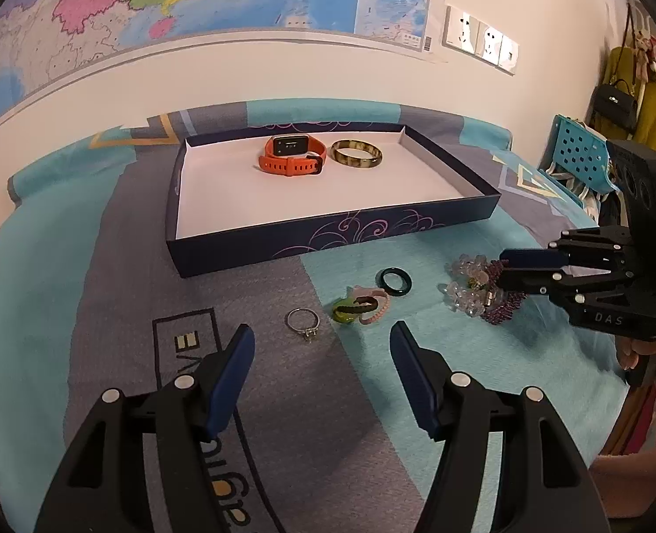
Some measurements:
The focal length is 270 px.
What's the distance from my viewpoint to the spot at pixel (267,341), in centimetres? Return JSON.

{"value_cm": 14.0}

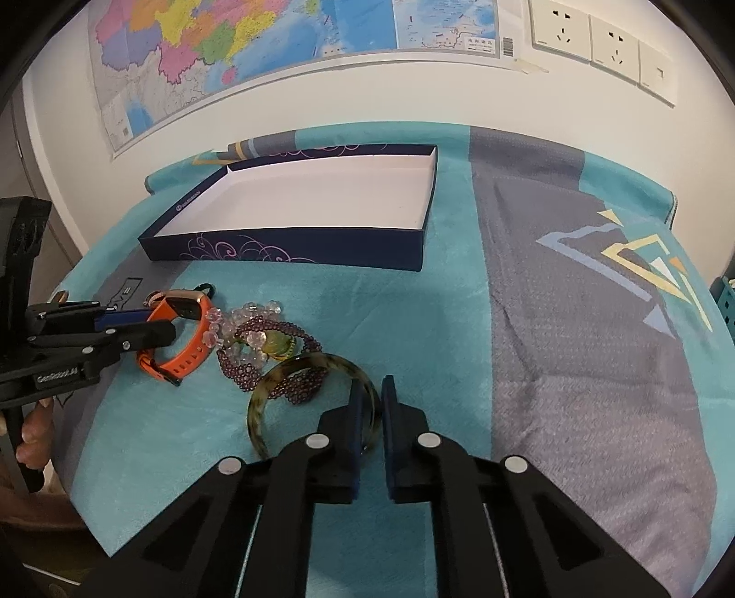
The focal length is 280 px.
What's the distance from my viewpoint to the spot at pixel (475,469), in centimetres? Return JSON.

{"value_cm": 6.2}

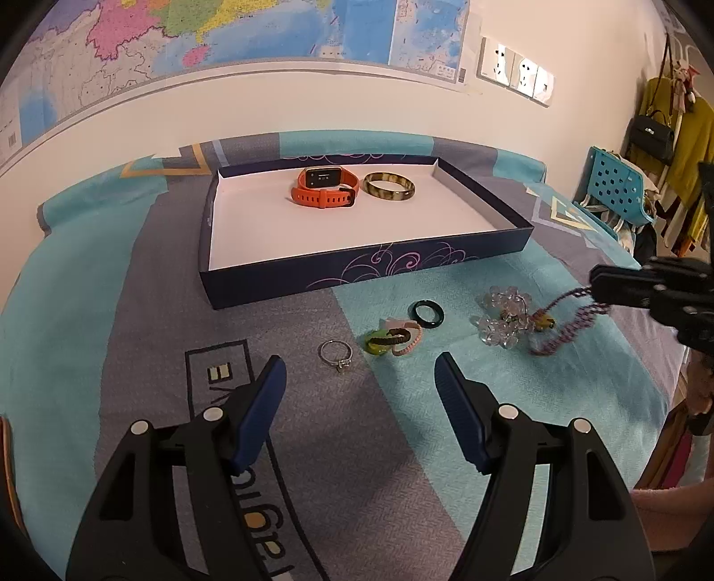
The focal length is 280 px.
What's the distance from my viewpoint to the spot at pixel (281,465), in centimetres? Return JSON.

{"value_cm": 10.3}

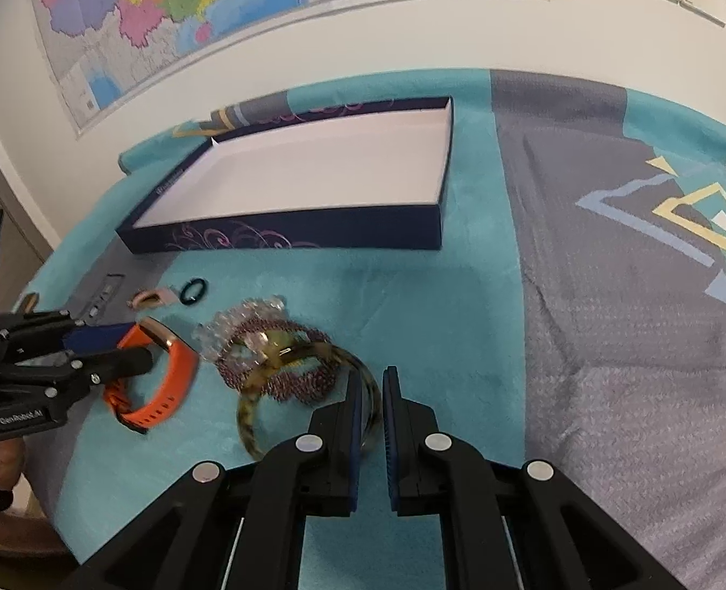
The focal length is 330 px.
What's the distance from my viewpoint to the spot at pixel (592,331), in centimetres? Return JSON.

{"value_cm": 12.5}

